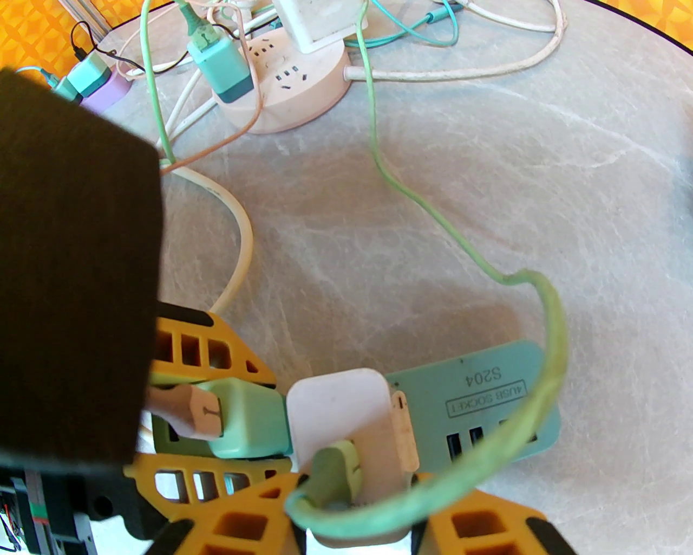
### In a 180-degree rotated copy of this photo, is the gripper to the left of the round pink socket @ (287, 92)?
yes

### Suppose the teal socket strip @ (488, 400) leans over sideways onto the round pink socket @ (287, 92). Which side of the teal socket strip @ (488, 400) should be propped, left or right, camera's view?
left

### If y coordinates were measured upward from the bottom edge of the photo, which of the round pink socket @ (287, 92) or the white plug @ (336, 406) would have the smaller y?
the white plug

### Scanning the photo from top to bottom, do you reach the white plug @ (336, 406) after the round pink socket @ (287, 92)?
yes

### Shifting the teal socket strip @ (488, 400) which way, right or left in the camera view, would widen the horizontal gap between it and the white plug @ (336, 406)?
right

